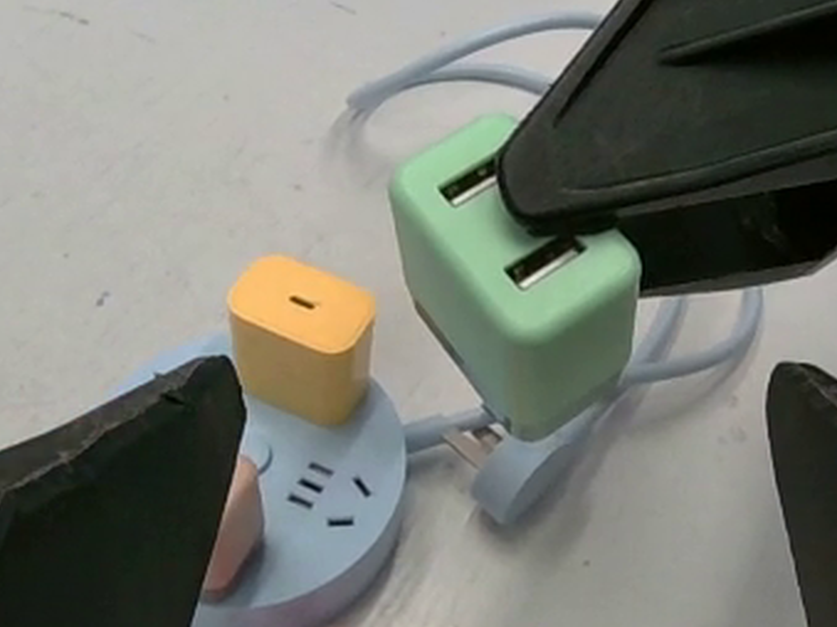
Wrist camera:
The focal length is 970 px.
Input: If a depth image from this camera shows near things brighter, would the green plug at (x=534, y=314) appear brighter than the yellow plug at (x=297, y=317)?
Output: yes
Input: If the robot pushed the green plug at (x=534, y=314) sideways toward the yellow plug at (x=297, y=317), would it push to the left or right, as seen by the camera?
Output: left
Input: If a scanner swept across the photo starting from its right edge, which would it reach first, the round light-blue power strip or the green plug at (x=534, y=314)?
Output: the green plug
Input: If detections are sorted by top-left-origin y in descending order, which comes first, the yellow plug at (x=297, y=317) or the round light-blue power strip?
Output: the round light-blue power strip
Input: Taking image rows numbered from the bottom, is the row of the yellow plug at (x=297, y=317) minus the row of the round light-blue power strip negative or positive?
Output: positive
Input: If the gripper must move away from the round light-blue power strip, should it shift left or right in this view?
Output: right
